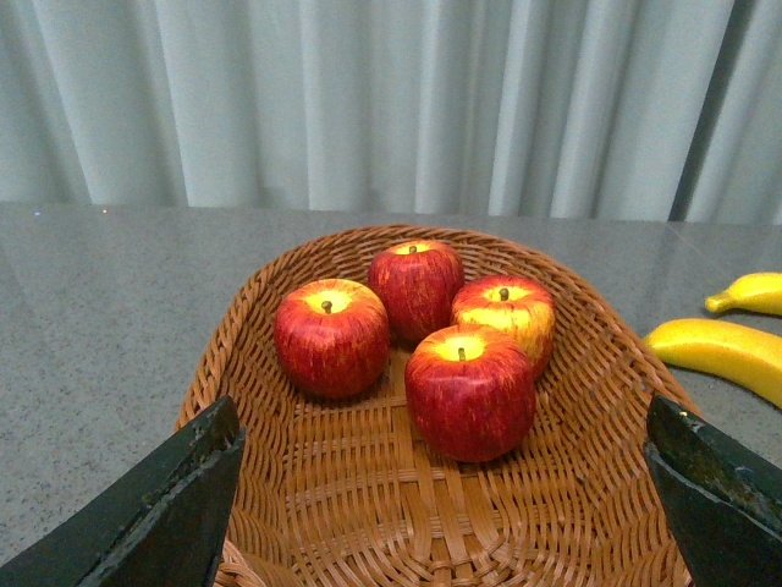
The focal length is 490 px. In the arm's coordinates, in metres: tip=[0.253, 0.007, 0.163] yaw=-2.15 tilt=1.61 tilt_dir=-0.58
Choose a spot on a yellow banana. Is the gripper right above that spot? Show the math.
Yellow banana: pixel (739, 354)
Where the gripper would land: below the picture
Gap right in the picture ≈ 0.237 m
Gap up in the picture ≈ 0.198 m
Picture right, in the arm's axes = (cos(yaw), sin(yaw)) = (cos(-2.15), sin(-2.15)) = (-0.547, -0.837)
Picture up, in the arm's axes = (-sin(yaw), cos(yaw)) = (0.837, -0.547)
Move = gap right · picture right + gap up · picture up = 0.237 · (-0.547, -0.837) + 0.198 · (0.837, -0.547) = (0.036, -0.307) m
Goal = tip + move = (0.253, 0.007) + (0.036, -0.307) = (0.289, -0.300) m
Distance to move = √(0.036² + (-0.307)²) = 0.309 m
Lined up (within 0.02 m)? 0.309 ≥ 0.02, so no
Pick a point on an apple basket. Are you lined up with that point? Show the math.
Apple basket: pixel (346, 500)
Where the gripper would land: below the picture
Gap right in the picture ≈ -0.028 m
Gap up in the picture ≈ 0.093 m
Picture right, in the arm's axes = (cos(yaw), sin(yaw)) = (cos(-2.15), sin(-2.15)) = (-0.547, -0.837)
Picture up, in the arm's axes = (-sin(yaw), cos(yaw)) = (0.837, -0.547)
Move = gap right · picture right + gap up · picture up = -0.028 · (-0.547, -0.837) + 0.093 · (0.837, -0.547) = (0.093, -0.027) m
Goal = tip + move = (0.253, 0.007) + (0.093, -0.027) = (0.346, -0.020) m
Distance to move = √(0.093² + (-0.027)²) = 0.097 m
Lined up (within 0.02 m)? 0.097 ≥ 0.02, so no
